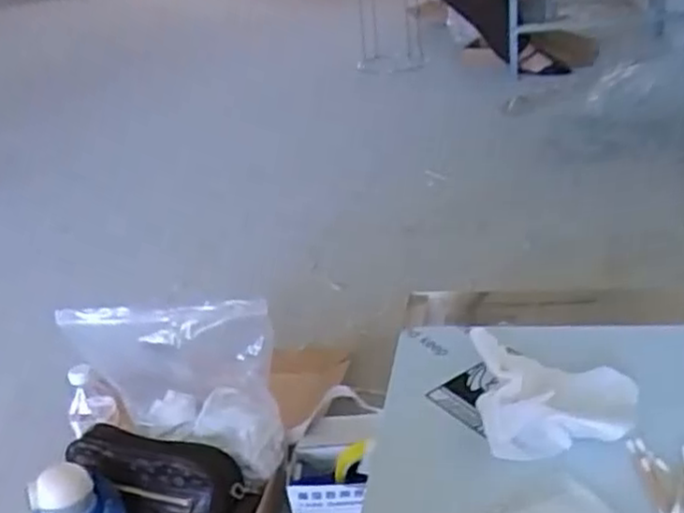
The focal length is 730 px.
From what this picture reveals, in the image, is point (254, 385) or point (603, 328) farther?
point (254, 385)

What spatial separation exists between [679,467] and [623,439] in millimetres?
39

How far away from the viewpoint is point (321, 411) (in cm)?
115.4

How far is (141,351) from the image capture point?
1027 mm

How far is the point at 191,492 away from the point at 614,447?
25.72 inches

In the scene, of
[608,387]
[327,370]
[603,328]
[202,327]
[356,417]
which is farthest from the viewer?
[327,370]

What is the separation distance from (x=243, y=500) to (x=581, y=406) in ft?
2.04

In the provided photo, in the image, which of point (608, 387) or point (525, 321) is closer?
point (608, 387)

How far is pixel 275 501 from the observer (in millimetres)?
1047

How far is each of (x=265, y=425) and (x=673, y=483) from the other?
67.0cm

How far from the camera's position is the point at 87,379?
1.09 meters

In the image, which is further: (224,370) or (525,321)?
(224,370)

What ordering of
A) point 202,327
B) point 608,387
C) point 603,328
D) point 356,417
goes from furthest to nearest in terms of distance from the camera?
point 356,417
point 202,327
point 603,328
point 608,387

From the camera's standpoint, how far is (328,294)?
1.74 m

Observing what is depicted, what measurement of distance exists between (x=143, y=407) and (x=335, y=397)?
287mm

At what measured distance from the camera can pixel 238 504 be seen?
1.00m

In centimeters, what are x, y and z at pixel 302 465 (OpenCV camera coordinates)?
(-5.5, 29.7, 102.8)

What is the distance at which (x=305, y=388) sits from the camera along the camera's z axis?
1352mm

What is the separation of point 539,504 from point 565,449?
0.05 meters

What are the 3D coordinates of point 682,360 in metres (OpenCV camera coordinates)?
(0.267, 0.082, 0.553)

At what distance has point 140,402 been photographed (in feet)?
3.52

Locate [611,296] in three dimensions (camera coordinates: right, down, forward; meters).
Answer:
(0.245, 0.037, 0.645)

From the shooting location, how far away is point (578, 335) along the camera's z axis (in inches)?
23.57
